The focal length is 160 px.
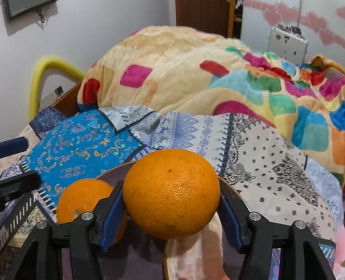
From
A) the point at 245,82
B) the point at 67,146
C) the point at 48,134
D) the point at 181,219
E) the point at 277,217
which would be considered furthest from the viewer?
the point at 245,82

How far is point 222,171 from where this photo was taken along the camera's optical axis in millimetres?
243

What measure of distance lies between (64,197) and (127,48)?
0.583 meters

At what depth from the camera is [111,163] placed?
0.208m

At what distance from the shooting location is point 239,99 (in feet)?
1.004

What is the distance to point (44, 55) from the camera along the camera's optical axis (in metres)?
0.777

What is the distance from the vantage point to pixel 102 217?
7.2 centimetres

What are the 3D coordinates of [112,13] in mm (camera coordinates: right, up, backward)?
(-565, 1227, -1164)

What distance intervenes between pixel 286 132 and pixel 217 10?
229.6 cm

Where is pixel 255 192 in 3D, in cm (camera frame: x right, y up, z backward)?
(9.7, -6.0, -16.8)

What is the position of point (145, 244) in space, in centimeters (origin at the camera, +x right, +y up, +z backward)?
(-2.5, -10.0, -13.3)

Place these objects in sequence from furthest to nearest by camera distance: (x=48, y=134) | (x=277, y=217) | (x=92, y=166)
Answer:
(x=48, y=134) > (x=92, y=166) > (x=277, y=217)

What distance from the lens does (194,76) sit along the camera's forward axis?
40.8 cm

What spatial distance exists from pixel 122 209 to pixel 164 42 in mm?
601

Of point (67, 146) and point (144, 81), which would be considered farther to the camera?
point (144, 81)

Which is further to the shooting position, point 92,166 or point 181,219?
point 92,166

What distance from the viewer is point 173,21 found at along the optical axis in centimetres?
211.0

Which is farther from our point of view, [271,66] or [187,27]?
[187,27]

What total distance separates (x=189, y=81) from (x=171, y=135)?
16.4 centimetres

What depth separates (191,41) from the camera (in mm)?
608

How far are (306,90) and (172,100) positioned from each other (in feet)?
1.549

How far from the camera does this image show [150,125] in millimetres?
359

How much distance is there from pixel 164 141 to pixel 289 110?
0.310m
